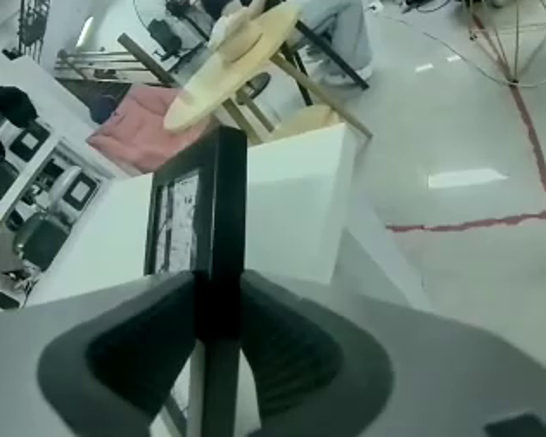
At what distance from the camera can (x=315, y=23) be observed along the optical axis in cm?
105.4

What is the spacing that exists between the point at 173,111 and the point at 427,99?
1.096m

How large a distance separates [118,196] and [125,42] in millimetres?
4186

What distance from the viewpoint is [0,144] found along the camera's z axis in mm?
784

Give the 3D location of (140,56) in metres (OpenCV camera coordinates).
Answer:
(-2.099, -2.566, 3.290)

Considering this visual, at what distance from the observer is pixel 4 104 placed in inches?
28.95

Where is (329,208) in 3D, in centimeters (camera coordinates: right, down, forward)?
(3.7, -0.6, 17.7)

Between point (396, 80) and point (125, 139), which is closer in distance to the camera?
point (396, 80)

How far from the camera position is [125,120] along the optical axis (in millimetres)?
1573

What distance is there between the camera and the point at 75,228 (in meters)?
1.250

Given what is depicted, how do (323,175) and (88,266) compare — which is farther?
(88,266)

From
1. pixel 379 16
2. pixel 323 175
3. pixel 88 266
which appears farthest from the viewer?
pixel 379 16

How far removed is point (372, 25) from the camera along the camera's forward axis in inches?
60.46

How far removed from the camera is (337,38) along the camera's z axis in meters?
1.157

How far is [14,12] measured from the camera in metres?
2.692

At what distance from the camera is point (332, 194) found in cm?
18.1

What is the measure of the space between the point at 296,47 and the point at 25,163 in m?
1.625

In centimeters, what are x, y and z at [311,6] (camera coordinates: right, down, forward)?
(23.6, -99.3, 100.2)

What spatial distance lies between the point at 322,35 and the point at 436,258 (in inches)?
45.00

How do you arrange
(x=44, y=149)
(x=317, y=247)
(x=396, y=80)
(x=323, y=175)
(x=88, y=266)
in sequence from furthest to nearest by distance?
(x=396, y=80) → (x=44, y=149) → (x=88, y=266) → (x=323, y=175) → (x=317, y=247)

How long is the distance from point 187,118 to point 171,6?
163.9 centimetres

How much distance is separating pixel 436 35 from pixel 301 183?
1.592m
